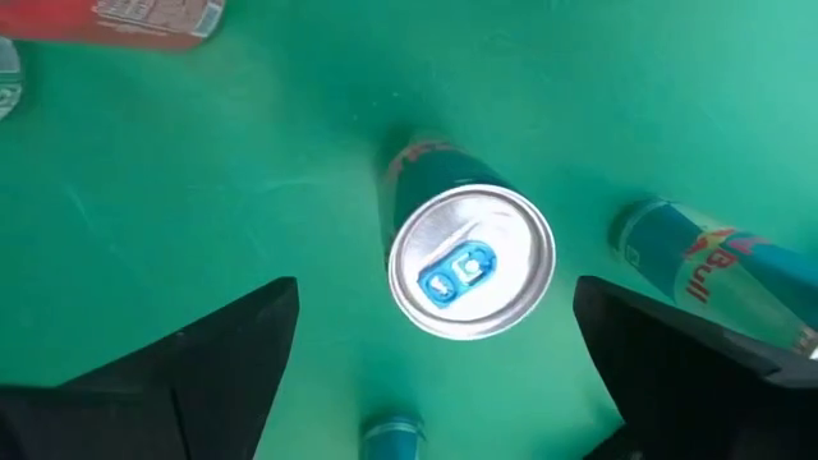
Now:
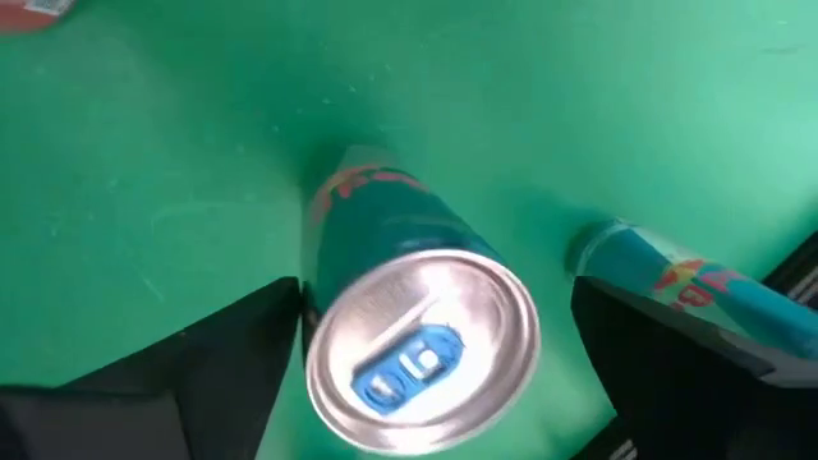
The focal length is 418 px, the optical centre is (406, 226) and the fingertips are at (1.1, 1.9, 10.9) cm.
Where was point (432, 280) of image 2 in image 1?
[474, 208]
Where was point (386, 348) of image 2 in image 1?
[442, 256]
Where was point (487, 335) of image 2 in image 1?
[516, 251]
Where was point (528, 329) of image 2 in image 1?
[547, 250]
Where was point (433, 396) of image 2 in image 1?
[476, 298]
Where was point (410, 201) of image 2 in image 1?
[462, 160]
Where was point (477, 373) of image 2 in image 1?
[510, 286]
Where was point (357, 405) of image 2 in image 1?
[422, 301]
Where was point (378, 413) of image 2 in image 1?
[437, 307]
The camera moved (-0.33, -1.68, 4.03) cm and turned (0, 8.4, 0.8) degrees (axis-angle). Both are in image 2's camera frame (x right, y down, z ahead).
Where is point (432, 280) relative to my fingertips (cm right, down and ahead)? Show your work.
Match in image 1: (474, 208)
Lens distortion: small
With the camera's turn undone = (474, 208) rotated by (0, -8.4, -0.8) degrees = (412, 208)
Disparity in y = 208 - 280 = -72 px
Pixels from centre = 208 - 226 = -18 px
Depth = (focal length × move down - pixels from centre × move ahead) / disparity = (418 × (-1.68) - (-18) × 4.03) / (-72) = (-702.24 - (-72.54)) / (-72) = -629.7 / (-72) = 8.7 cm
Right of the camera = (x - centre x) × depth / focal length = (432 - 406) × 8.7 / 418 = 0.5 cm
Down from the camera = (y - centre y) × depth / focal length = (280 - 226) × 8.7 / 418 = 1.1 cm
From the fingertips = (right, down, depth) - fingertips = (0.5, 1.1, 8.7) - (1.1, 1.9, 10.9) = (-0.6, -0.8, -2.2) cm
Between the fingers? maybe
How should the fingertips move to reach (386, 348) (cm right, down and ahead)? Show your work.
Match in image 1: (442, 256)
Lens distortion: small
With the camera's turn undone = (442, 256) rotated by (0, -8.4, -0.8) degrees = (381, 256)
Disparity in y = 256 - 348 = -92 px
Pixels from centre = 256 - 226 = 30 px
Depth = (focal length × move down - pixels from centre × move ahead) / disparity = (418 × (-1.68) - 30 × 4.03) / (-92) = (-702.24 - 120.9) / (-92) = -823.14 / (-92) = 8.9 cm
Right of the camera = (x - centre x) × depth / focal length = (386 - 406) × 8.9 / 418 = -0.4 cm
Down from the camera = (y - centre y) × depth / focal length = (348 - 226) × 8.9 / 418 = 2.6 cm
From the fingertips = (right, down, depth) - fingertips = (-0.4, 2.6, 8.9) - (1.1, 1.9, 10.9) = (-1.5, 0.7, -2.0) cm
Between the fingers? yes
